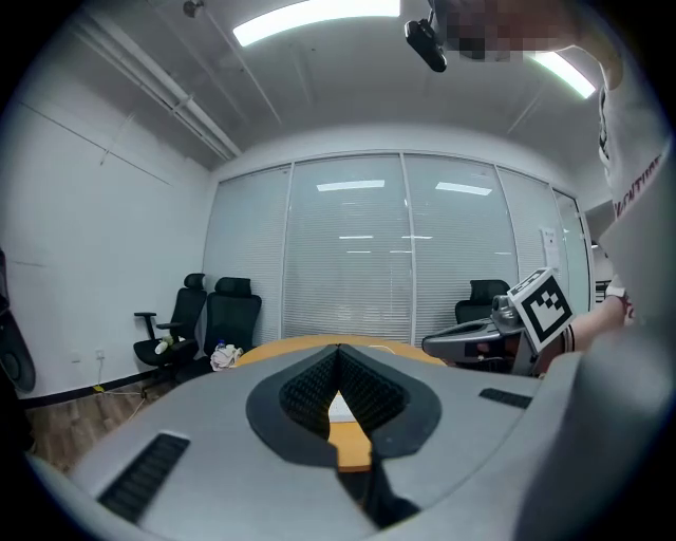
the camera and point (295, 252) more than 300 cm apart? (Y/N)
N
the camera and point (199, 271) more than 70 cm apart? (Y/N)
Y
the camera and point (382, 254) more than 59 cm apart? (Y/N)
Y
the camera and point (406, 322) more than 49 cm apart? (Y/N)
Y
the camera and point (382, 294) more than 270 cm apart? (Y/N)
N
